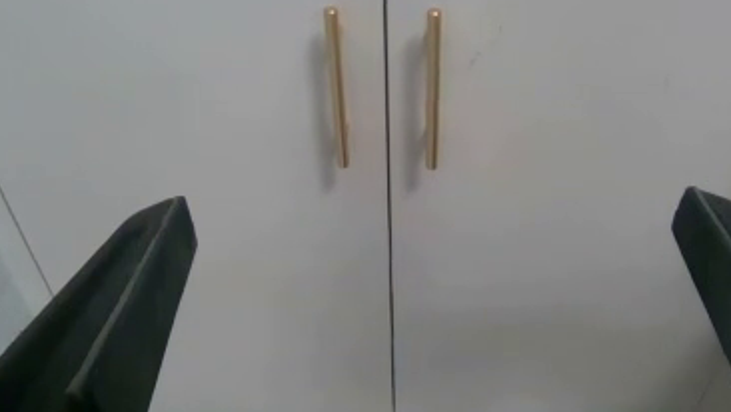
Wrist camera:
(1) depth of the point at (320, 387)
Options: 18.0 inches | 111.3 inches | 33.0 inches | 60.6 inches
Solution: 33.0 inches
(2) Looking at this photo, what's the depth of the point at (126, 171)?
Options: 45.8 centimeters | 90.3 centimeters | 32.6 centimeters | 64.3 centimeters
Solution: 64.3 centimeters
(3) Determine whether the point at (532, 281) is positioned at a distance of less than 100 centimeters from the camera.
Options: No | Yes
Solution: Yes
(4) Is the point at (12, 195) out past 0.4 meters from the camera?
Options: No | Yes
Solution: Yes
